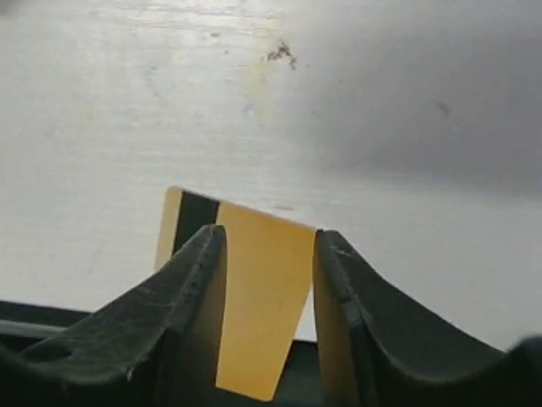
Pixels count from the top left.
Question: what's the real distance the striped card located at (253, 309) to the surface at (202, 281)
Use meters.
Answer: About 0.114 m

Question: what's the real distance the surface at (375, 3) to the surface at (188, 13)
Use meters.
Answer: About 0.050 m

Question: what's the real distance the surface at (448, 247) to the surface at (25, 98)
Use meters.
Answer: About 0.139 m

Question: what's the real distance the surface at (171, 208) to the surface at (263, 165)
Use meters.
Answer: About 0.037 m

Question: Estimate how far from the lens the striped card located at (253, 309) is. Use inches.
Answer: About 8.6 in

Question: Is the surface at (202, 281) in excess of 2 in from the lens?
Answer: Yes

